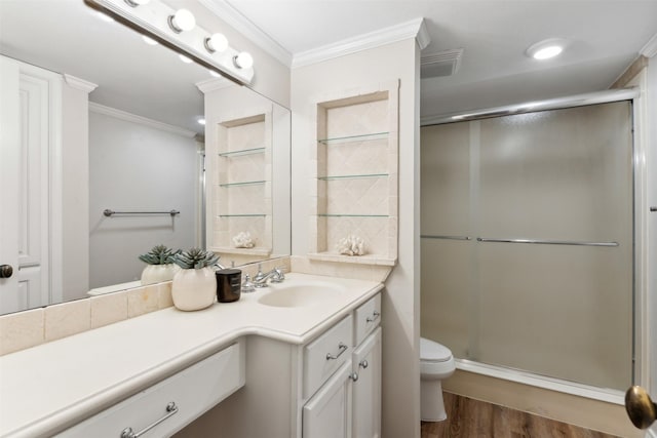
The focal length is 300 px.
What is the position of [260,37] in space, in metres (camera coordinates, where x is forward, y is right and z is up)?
(1.64, -0.38, 1.00)

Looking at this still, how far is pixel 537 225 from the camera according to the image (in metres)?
2.39

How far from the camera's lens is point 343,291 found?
146 centimetres

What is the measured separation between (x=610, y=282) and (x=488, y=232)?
2.77ft

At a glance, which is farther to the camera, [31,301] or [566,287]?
[566,287]

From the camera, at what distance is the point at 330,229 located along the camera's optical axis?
6.09 ft

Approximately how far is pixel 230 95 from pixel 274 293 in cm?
103

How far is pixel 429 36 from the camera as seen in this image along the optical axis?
165 centimetres

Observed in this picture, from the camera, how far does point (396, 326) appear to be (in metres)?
1.60

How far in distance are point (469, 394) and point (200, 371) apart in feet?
7.09

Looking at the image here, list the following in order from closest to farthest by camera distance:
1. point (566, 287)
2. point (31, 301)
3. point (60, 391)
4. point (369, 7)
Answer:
point (60, 391) → point (31, 301) → point (369, 7) → point (566, 287)

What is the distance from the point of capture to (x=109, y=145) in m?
1.05

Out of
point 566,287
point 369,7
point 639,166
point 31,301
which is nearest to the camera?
point 31,301

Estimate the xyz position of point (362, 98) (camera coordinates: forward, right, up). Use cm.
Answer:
(170, 20, 69)

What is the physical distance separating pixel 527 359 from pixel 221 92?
289 centimetres

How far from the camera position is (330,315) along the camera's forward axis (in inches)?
42.3

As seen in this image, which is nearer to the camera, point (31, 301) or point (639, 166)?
point (31, 301)

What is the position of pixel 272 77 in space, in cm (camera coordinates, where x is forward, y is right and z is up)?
(177, -33, 85)

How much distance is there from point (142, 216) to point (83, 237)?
0.20 m

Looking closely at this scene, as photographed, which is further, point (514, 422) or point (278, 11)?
point (514, 422)

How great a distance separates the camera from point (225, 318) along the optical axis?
41.4 inches

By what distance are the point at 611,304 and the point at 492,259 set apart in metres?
0.80

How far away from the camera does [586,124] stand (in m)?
2.22
